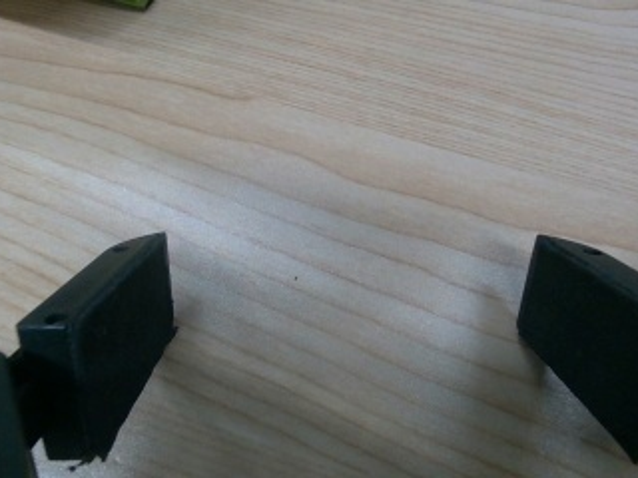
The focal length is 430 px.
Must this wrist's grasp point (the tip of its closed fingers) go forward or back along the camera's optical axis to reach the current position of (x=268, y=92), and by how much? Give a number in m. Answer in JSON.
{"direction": "forward", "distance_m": 0.022}

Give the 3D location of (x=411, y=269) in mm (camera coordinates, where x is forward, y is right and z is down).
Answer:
(108, 23, 8)

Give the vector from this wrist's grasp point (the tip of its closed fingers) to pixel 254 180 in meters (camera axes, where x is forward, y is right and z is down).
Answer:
(0.006, -0.022, -0.023)

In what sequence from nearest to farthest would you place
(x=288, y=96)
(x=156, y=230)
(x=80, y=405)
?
(x=80, y=405), (x=156, y=230), (x=288, y=96)

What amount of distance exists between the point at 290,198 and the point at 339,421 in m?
0.057

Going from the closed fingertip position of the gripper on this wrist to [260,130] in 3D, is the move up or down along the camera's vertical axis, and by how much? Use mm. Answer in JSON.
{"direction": "up", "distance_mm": 38}

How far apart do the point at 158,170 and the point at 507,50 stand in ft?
0.390

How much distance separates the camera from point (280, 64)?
140 mm

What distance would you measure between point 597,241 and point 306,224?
7.5 cm

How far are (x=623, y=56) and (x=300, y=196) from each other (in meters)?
0.119

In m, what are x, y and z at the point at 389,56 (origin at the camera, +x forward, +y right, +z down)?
(0.143, 0.023, -0.060)

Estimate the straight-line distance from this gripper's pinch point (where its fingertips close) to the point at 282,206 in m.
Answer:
0.021

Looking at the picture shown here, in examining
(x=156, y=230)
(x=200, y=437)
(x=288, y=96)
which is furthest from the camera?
(x=288, y=96)

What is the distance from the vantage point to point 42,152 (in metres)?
0.121

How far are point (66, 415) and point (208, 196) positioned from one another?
0.067m

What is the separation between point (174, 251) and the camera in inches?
4.26

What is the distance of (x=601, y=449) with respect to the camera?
9.1 centimetres

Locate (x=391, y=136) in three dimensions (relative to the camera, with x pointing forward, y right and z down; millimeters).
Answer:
(127, 21, -30)

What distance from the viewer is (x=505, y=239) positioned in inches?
4.44

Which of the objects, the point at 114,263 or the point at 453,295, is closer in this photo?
the point at 114,263

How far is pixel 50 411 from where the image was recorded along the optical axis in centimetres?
6.0

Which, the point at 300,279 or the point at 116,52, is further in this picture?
the point at 116,52

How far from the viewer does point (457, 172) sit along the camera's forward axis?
122mm

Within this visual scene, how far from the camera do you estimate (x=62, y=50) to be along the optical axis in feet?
0.463

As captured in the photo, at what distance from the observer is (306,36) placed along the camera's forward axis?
0.147 meters

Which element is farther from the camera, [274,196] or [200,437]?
[274,196]

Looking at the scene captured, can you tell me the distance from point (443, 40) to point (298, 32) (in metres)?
0.049
